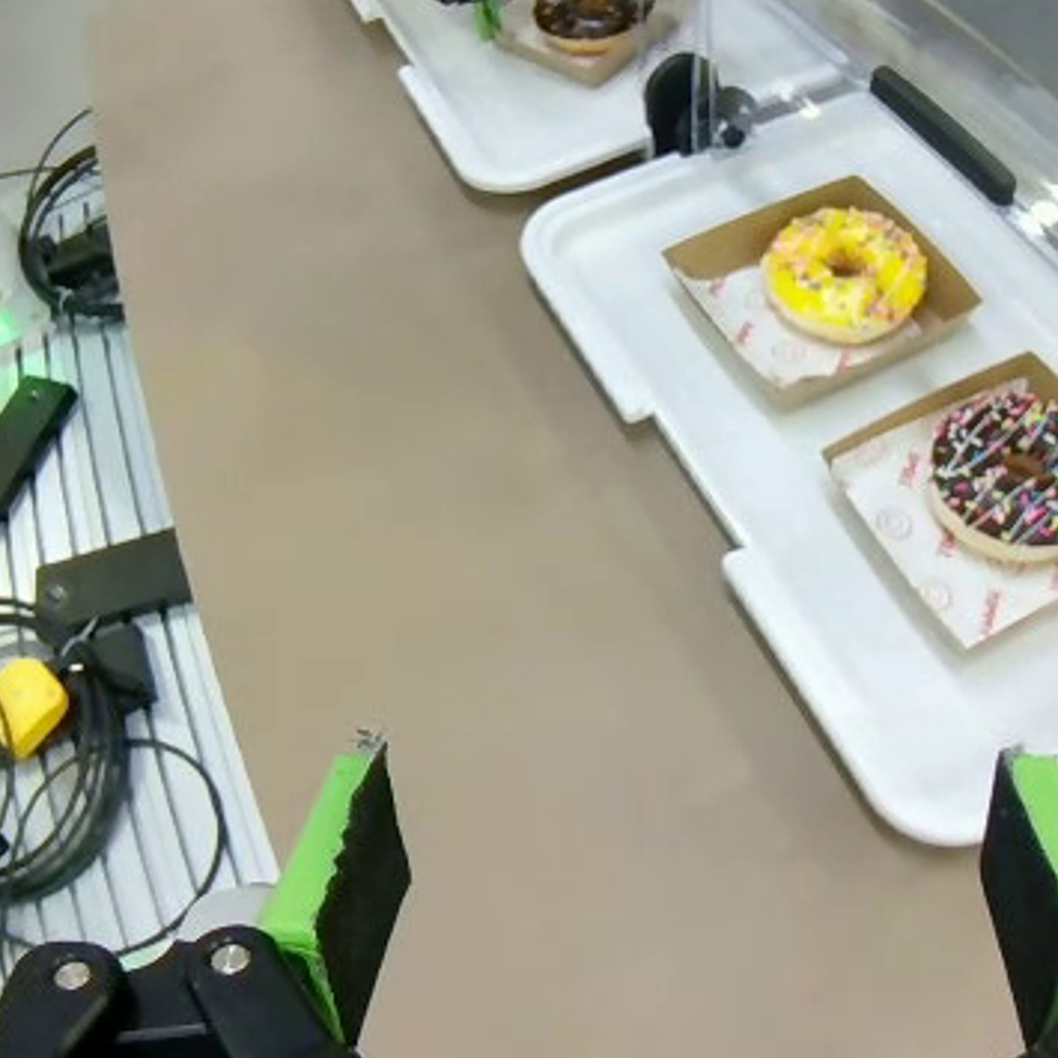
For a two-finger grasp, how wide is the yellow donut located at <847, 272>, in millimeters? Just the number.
92
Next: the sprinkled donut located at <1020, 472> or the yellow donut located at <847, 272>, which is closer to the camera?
sprinkled donut
